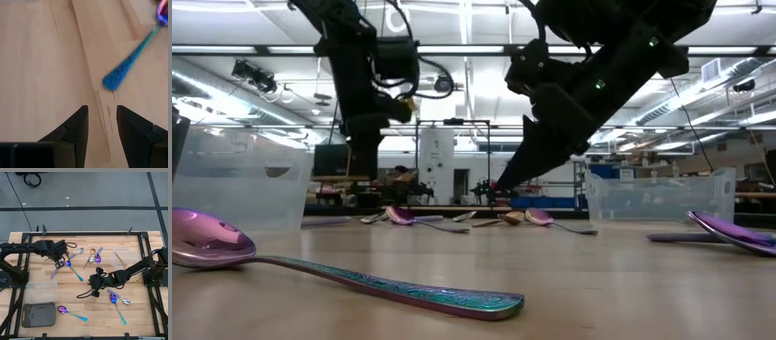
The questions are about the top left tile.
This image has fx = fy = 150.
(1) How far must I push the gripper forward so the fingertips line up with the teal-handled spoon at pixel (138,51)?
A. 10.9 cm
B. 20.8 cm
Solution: A
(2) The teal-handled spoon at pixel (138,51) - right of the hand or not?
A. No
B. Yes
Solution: B
